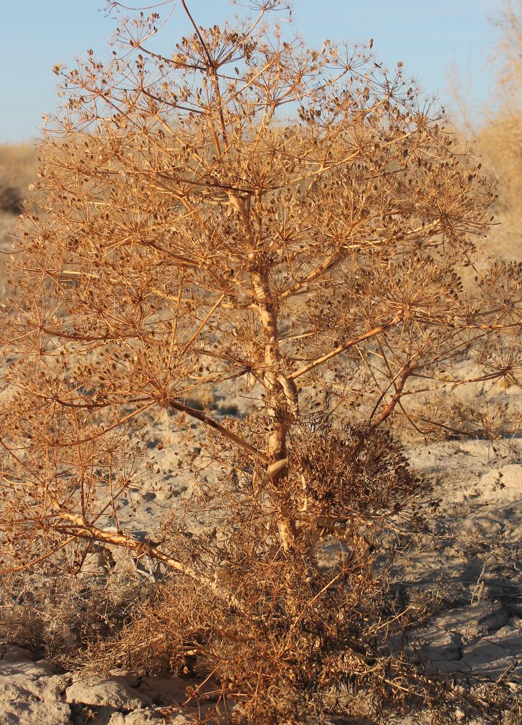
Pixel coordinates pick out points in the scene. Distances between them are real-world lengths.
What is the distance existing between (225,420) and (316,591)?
104 cm

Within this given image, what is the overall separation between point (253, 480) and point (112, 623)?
1.49m

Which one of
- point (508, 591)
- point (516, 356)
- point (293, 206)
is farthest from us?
point (508, 591)

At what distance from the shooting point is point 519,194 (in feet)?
45.7

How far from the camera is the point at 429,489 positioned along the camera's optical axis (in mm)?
4022

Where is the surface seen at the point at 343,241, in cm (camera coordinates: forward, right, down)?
(343, 37, -54)

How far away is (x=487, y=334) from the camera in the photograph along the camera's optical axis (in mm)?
4060

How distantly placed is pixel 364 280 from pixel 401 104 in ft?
2.79

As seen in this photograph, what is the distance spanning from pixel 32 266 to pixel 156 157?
87 centimetres

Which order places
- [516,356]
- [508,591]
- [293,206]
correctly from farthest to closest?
[508,591], [516,356], [293,206]

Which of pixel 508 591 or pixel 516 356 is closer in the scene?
pixel 516 356

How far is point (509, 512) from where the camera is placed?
20.5ft

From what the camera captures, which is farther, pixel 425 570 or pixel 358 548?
pixel 425 570

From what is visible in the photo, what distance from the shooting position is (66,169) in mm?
3735

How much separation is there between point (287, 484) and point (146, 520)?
9.11ft

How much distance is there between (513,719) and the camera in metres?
3.71

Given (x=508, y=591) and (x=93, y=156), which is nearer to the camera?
(x=93, y=156)

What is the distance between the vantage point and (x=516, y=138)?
14.1m

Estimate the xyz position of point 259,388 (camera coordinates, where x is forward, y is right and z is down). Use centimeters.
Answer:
(902, -2, 30)

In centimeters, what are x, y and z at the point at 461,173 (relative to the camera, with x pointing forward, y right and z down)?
(368, 96, -90)

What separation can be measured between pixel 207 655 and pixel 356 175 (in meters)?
2.57

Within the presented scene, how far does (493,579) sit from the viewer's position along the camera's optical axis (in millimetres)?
5385

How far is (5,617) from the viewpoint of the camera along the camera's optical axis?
4.71 m
